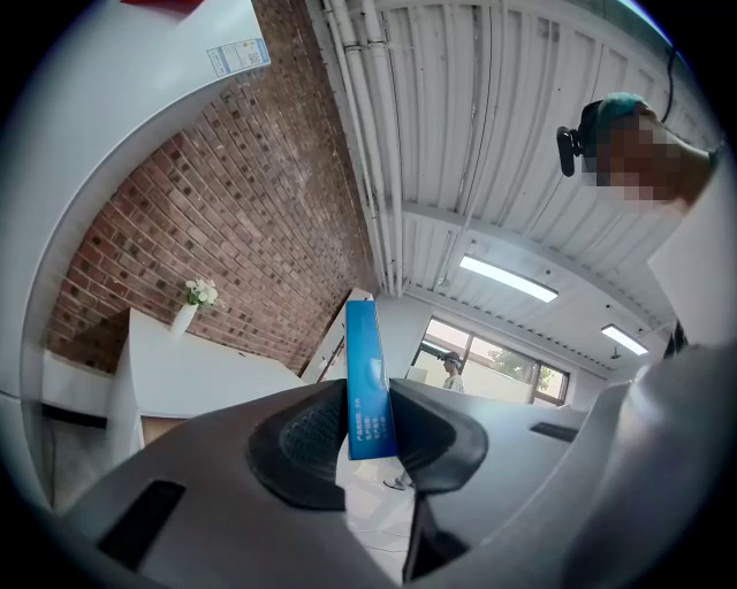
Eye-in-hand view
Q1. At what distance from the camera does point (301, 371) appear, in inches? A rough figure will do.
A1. 74 in.

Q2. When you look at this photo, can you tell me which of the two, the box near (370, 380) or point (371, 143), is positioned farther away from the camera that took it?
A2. The more distant is point (371, 143).

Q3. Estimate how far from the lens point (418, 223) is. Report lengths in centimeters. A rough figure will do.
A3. The camera is 205 cm from point (418, 223).

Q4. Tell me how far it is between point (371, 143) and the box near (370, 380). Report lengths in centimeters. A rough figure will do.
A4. approx 157 cm

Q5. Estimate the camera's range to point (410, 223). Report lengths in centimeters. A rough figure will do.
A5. Estimated at 210 cm.

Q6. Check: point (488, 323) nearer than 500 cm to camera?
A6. yes

